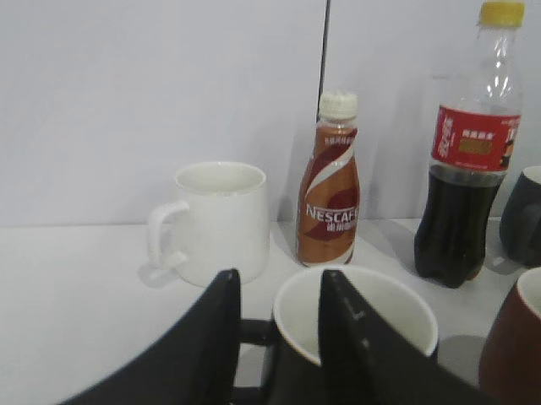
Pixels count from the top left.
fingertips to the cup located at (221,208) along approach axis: 20.7 cm
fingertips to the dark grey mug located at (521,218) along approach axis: 25.3 cm
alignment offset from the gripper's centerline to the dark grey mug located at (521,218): 22.6 cm right and 8.9 cm down
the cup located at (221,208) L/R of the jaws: left
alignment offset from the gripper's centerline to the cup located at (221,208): 4.4 cm left and 5.9 cm down
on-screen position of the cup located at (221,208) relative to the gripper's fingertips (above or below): above
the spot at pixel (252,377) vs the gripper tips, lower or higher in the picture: lower
